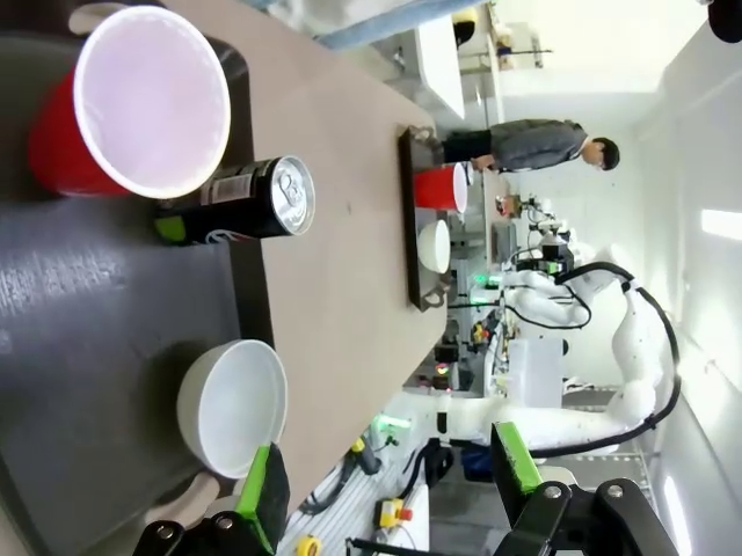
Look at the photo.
Seen from the camera, which is farther off, the tray at <109, 312> or the white bowl at <434, 240>?
A. the tray
B. the white bowl
-> B
How wide does the cup at <442, 190> measure?
A. 40.4cm
B. 22.0cm
C. 6.5cm
D. 12.0cm
-> D
So how far away from us is the cup at <442, 190> in this picture?
A. 88.8cm
B. 59.0cm
C. 133.8cm
-> A
